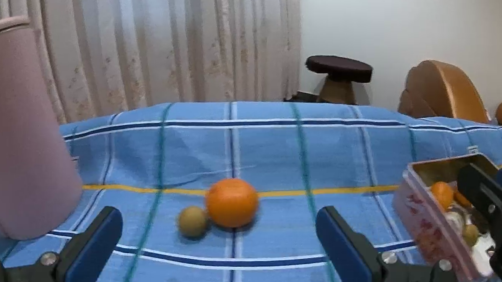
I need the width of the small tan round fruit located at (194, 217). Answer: About 2.6 centimeters.
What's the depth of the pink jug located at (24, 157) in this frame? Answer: About 16.4 centimeters.
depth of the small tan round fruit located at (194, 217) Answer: About 18.9 centimeters.
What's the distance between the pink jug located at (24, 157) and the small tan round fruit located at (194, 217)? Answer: About 17.1 centimeters.
